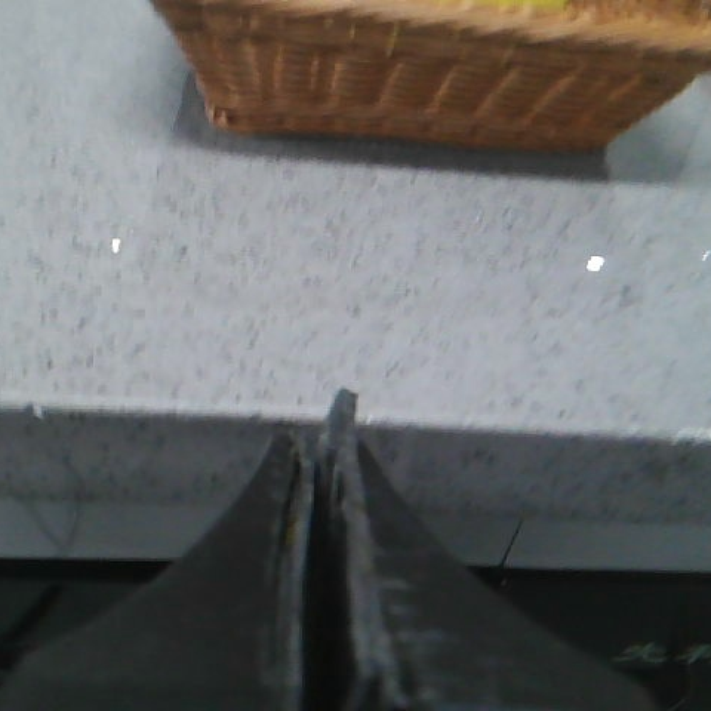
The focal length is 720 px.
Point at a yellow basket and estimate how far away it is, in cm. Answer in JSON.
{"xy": [538, 74], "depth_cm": 27.0}
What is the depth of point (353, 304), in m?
0.217
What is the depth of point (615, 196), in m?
0.290
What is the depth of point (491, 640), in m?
0.065
